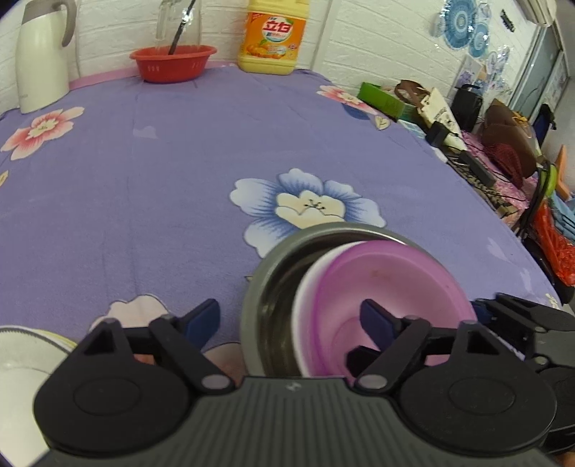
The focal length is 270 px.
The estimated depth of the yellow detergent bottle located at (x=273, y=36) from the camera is 47.2 centimetres.
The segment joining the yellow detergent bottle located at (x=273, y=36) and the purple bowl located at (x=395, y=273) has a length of 58.4 centimetres.
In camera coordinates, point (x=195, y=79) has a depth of 43.5 centimetres.
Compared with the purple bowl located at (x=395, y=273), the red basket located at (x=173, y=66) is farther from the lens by 22.7 centimetres.
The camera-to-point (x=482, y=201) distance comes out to 34.8 centimetres.
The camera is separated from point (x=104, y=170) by 21.0 centimetres.
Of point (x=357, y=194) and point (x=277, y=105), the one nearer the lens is point (x=357, y=194).
